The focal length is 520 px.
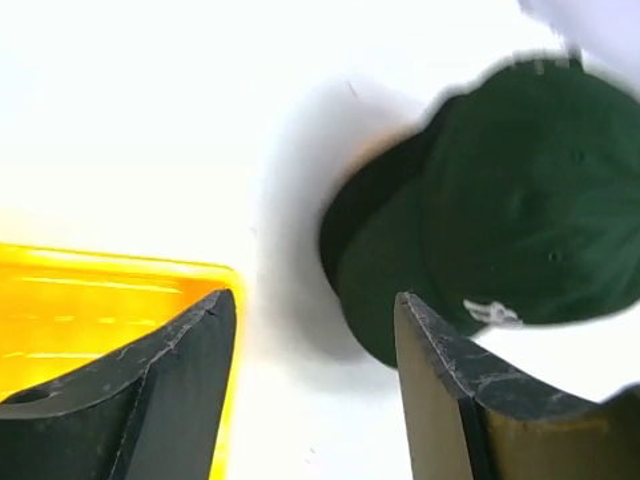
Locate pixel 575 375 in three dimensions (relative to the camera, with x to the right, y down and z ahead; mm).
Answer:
(331, 176, 663)

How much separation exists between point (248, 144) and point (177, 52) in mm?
87

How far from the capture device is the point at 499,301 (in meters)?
0.327

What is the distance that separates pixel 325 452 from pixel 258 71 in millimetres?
338

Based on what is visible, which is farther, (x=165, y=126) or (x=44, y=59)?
(x=165, y=126)

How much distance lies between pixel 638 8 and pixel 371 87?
0.382 metres

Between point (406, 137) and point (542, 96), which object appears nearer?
point (542, 96)

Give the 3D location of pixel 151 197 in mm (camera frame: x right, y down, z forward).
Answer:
(-125, -31, 390)

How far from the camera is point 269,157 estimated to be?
44.0cm

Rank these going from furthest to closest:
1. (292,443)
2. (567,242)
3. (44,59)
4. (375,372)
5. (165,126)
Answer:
(375,372) → (292,443) → (165,126) → (44,59) → (567,242)

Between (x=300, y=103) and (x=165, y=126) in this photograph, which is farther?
(x=300, y=103)

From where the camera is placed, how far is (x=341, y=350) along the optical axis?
47.6cm

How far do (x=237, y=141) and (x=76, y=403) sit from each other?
0.371 meters

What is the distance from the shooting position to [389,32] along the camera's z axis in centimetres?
51.0

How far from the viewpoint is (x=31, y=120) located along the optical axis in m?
0.350

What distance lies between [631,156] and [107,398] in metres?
0.308

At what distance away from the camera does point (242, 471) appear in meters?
0.426

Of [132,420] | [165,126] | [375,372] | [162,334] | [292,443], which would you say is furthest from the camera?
[375,372]

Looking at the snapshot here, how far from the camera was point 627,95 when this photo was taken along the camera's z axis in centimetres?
31.4

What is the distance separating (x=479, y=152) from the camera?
12.42 inches

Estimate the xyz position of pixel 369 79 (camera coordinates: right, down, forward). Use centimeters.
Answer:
(4.7, -15.3, 49.5)

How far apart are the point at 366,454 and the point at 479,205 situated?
0.956 feet

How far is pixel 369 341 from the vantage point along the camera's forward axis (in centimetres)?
39.7
